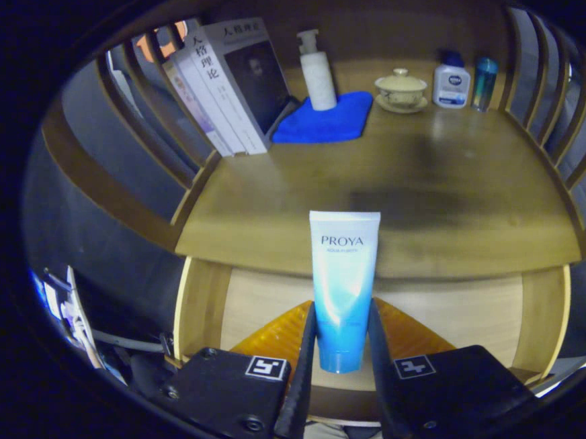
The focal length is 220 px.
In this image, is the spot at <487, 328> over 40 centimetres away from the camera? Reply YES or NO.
NO
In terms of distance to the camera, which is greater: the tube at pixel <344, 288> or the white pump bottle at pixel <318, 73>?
the white pump bottle
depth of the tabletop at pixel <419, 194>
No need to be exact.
19 centimetres
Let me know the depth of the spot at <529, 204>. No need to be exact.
13 centimetres
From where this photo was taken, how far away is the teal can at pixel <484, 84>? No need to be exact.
18 centimetres
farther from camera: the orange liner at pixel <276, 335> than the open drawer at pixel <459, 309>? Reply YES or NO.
NO
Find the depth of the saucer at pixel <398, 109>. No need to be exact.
26 centimetres
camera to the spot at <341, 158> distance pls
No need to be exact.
26 centimetres
